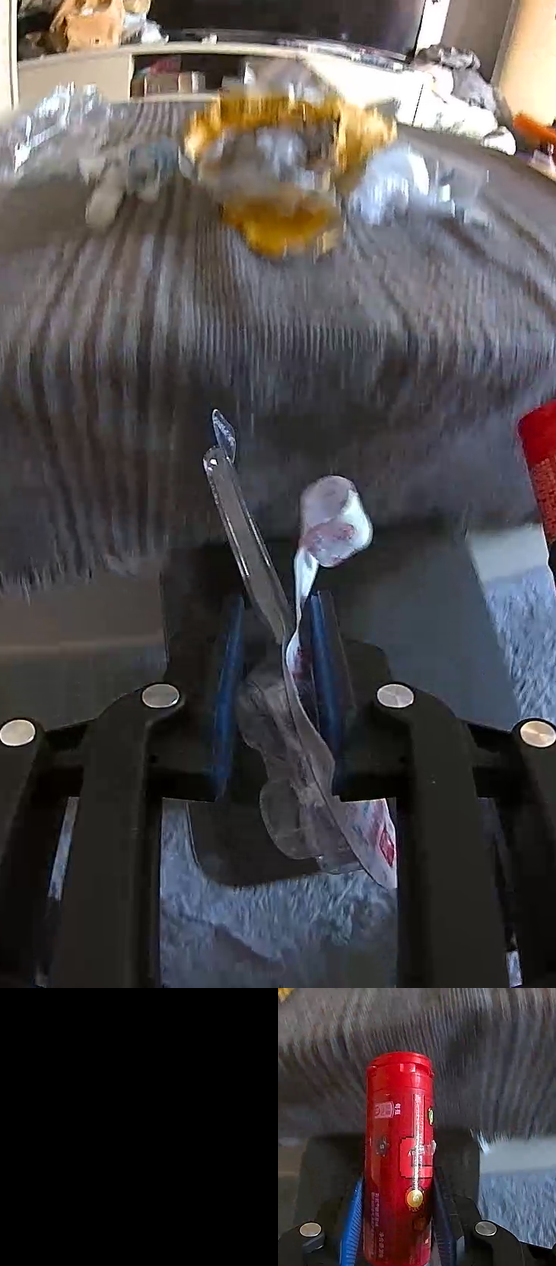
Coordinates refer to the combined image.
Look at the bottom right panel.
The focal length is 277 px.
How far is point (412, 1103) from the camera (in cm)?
10.1
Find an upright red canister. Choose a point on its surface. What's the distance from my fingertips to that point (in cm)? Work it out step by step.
Where the fingertips would meet: at (396, 1187), depth: about 12.9 cm
Upright red canister: at (399, 1157), depth: about 9.7 cm
Forward = object depth - fingertip depth = 9.7 - 12.9 = -3.2 cm
Right of the fingertips: about 0.1 cm
Down from the fingertips: about -2.0 cm
Straight-line distance = sqrt(forward^2 + right^2 + down^2) = sqrt((-3.2)^2 + 0.1^2 + (-2.0)^2) = 3.8 cm
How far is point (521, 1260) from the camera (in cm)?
6.0
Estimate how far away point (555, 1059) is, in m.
0.121
